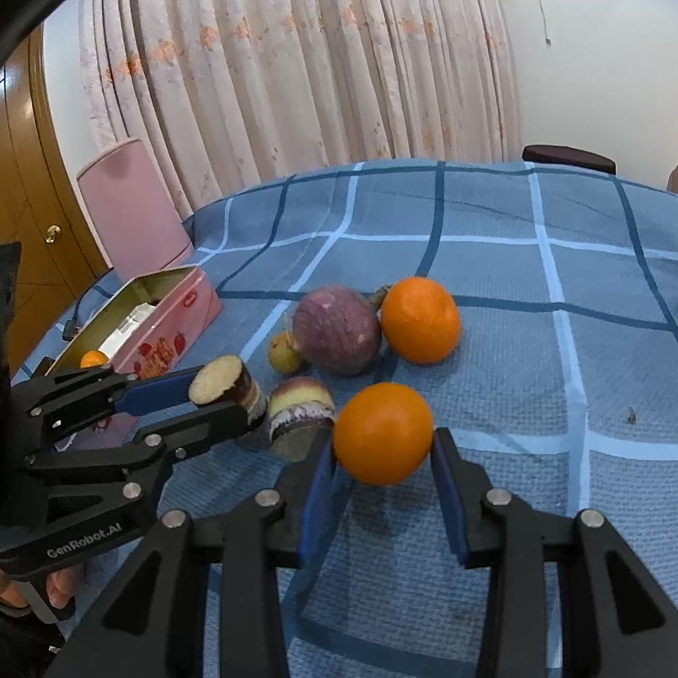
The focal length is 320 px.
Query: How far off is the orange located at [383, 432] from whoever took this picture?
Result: Its depth is about 10.2 centimeters.
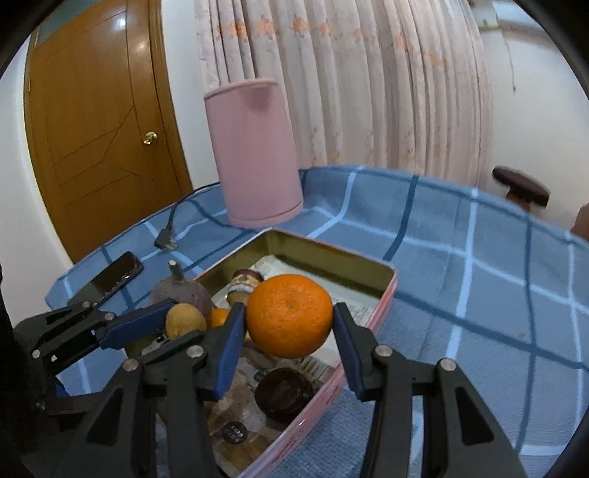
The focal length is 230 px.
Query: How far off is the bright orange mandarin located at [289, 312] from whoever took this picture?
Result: Its depth is about 10.1 centimeters.
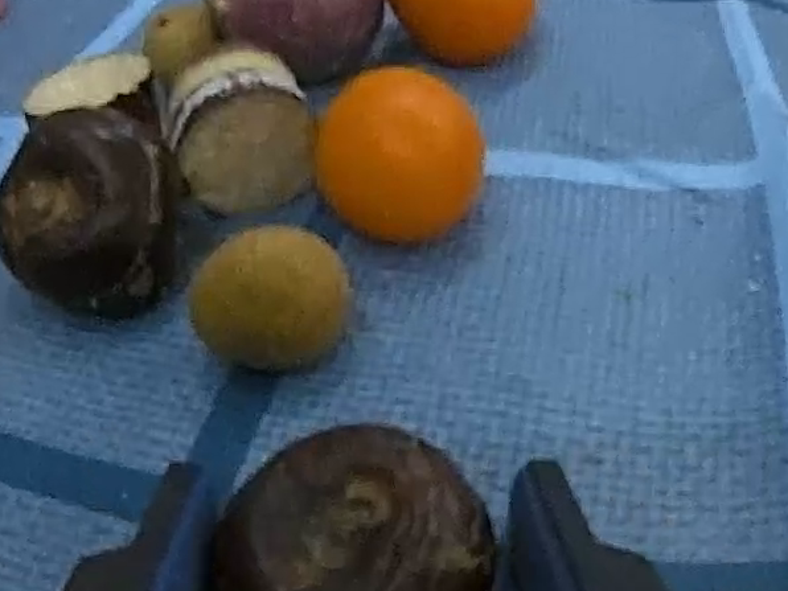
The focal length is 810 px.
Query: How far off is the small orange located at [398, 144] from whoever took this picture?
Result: Its depth is about 15.9 centimeters.
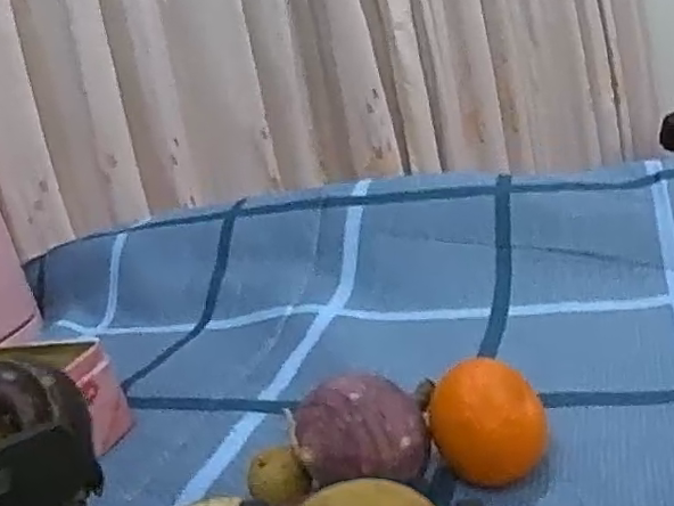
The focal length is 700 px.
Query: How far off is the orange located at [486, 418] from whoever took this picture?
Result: Its depth is about 24.0 centimeters.
